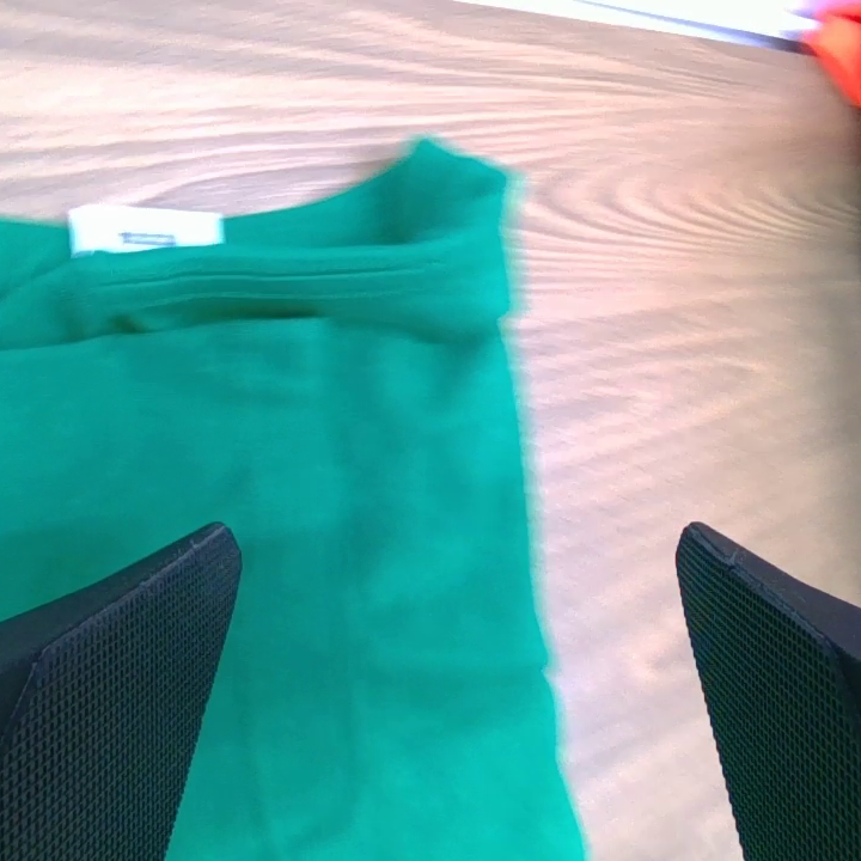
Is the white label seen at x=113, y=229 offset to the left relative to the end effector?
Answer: Yes.
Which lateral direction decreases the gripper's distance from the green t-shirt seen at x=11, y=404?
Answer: left
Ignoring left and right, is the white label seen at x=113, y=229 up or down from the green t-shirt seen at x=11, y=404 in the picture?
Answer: up
